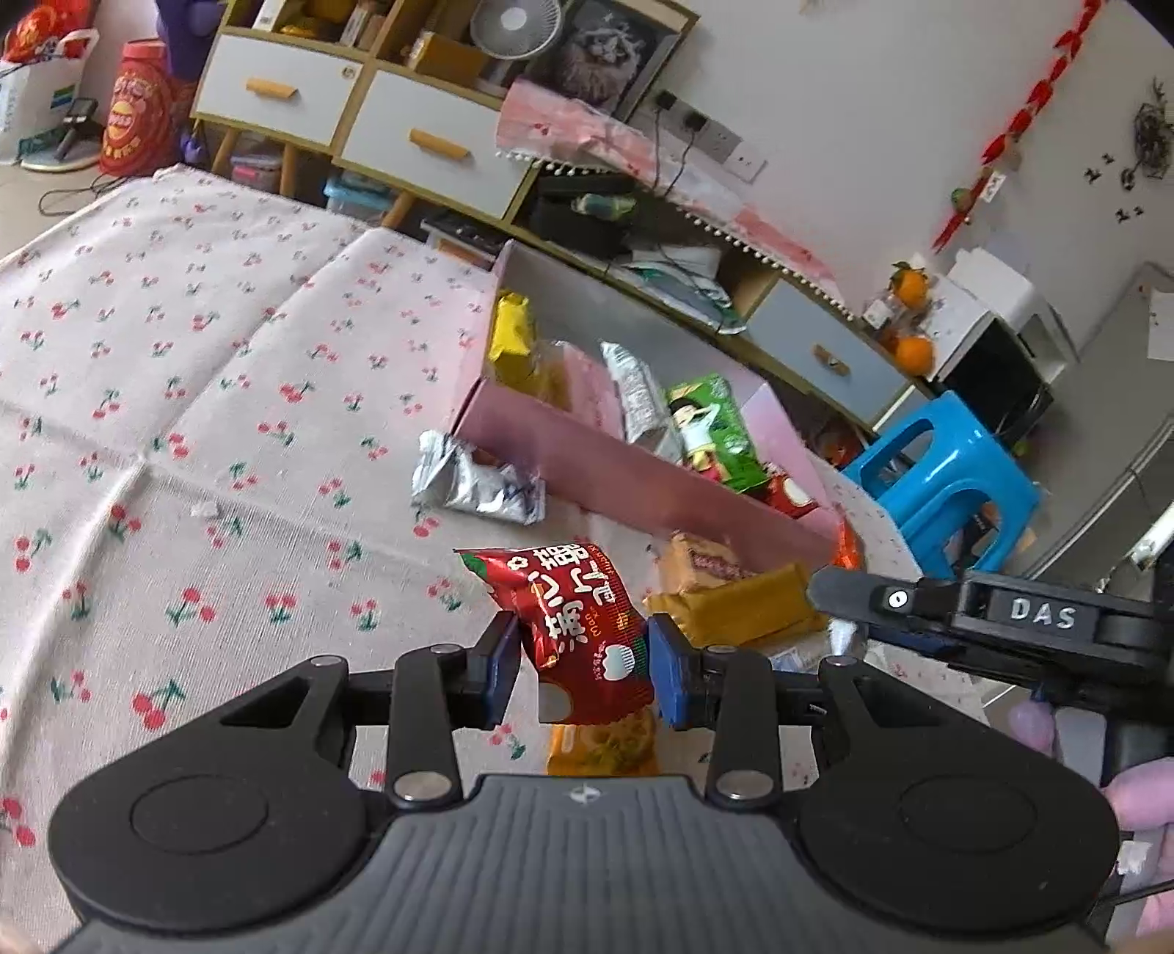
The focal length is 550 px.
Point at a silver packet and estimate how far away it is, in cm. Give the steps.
Position in the image: (476, 481)
Opposite edges: (414, 467), (543, 489)
Apparent size = √((543 − 414)² + (489 − 467)²) = 131 px
Physical size ≈ 5.8 cm
Distance from the camera = focal length × physical size / apparent size = 550 × 5.8 / 131 = 24.4 cm
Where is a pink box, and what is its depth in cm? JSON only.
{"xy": [624, 462], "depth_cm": 25.1}
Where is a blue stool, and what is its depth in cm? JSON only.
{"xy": [947, 476], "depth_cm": 86.5}
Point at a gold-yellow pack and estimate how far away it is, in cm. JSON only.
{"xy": [733, 595], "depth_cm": 24.2}
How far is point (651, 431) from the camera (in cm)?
28.3
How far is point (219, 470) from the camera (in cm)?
17.3
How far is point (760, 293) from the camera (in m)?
1.050
